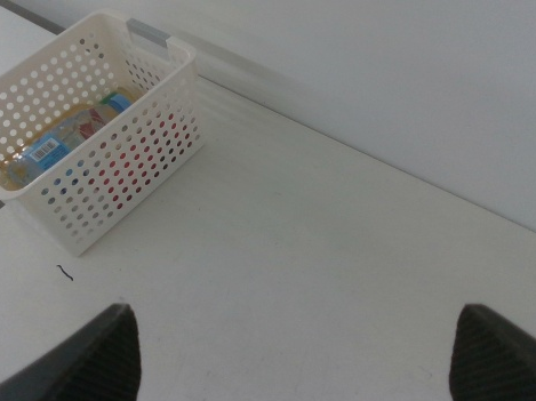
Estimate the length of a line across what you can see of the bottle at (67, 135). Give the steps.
Real span ≈ 16.8 cm
Opposite edges: (9, 177), (124, 96)
Span in the image = √((124 − 9)² + (177 − 96)²) = 141 px
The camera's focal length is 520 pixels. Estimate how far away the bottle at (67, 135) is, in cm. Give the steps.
Distance from the camera = focal length × real span / span in the image = 520 × 16.8 / 141 = 62.0 cm
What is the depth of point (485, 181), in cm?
57.9
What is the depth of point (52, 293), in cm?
58.3
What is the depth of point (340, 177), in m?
0.64
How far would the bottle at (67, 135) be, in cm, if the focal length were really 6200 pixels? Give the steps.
Distance from the camera = focal length × real span / span in the image = 6200 × 16.8 / 141 = 738.7 cm
